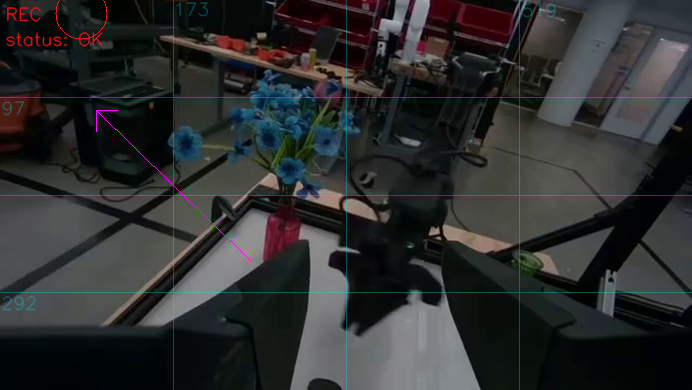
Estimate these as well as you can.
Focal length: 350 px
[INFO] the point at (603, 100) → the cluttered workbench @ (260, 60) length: 5.33 meters
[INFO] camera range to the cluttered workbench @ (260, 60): 2.80 meters
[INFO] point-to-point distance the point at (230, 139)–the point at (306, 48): 1.22 meters
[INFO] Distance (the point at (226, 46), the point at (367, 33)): 1.45 meters
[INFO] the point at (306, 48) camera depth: 3.55 meters
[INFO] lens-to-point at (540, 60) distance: 5.29 meters
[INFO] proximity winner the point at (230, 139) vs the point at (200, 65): the point at (230, 139)
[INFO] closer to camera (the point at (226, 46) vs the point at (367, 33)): the point at (226, 46)
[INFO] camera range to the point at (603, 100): 5.36 meters
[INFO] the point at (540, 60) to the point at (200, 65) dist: 5.08 meters
